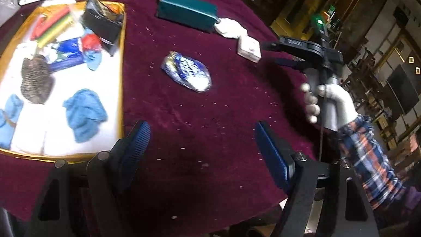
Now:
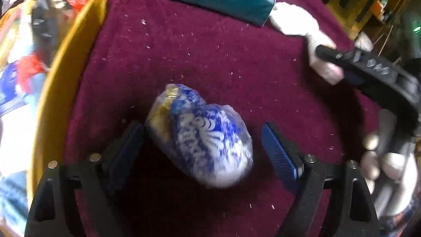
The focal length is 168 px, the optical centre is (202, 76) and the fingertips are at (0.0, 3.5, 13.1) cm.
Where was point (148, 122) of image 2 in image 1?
[165, 64]
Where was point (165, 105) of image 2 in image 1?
[172, 58]
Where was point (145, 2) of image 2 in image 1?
[145, 18]
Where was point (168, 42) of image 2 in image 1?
[163, 39]
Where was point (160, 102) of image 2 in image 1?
[168, 58]
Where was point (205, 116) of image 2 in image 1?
[190, 59]
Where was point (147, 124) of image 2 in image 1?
[163, 65]
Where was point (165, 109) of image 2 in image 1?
[171, 59]
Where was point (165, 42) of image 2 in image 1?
[161, 39]
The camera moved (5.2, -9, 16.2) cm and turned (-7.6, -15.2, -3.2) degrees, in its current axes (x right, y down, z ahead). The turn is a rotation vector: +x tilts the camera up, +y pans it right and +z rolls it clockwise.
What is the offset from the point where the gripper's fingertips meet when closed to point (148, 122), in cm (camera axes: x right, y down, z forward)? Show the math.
Same point in image 1: (165, 64)
Lens distortion: small
Corrected for the turn = (165, 64) rotated by (7.6, 15.2, 3.2) degrees = (211, 41)
Parallax in y = 41 - 122 = -81 px
Pixels from centre = 41 - 76 = -35 px
Depth = (focal length × move down - pixels from centre × move ahead) / parallax = (168 × (-9) - (-35) × 16.2) / (-81) = (-1512 - (-567)) / (-81) = -945 / (-81) = 11.7 cm
Right of the camera ≈ -3.9 cm
Down from the camera ≈ 3.4 cm
From the fingertips = (right, down, depth) - fingertips = (-3.9, 3.4, 11.7) - (0.0, 3.5, 13.1) = (-3.9, -0.1, -1.4) cm
Between the fingers? maybe
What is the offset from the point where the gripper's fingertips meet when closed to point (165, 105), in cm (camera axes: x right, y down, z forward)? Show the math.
Same point in image 1: (172, 58)
Lens distortion: small
Corrected for the turn = (172, 58) rotated by (7.6, 15.2, 3.2) degrees = (218, 35)
Parallax in y = 35 - 105 = -70 px
Pixels from centre = 35 - 76 = -41 px
Depth = (focal length × move down - pixels from centre × move ahead) / parallax = (168 × (-9) - (-41) × 16.2) / (-70) = (-1512 - (-664.2)) / (-70) = -847.8 / (-70) = 12.1 cm
Right of the camera = (x - centre x) × depth / focal length = (165 - 202) × 12.1 / 168 = -2.7 cm
Down from the camera = (y - centre y) × depth / focal length = (105 - 76) × 12.1 / 168 = 2.1 cm
From the fingertips = (right, down, depth) - fingertips = (-2.7, 2.1, 12.1) - (0.0, 3.5, 13.1) = (-2.7, -1.4, -1.0) cm
Between the fingers? maybe
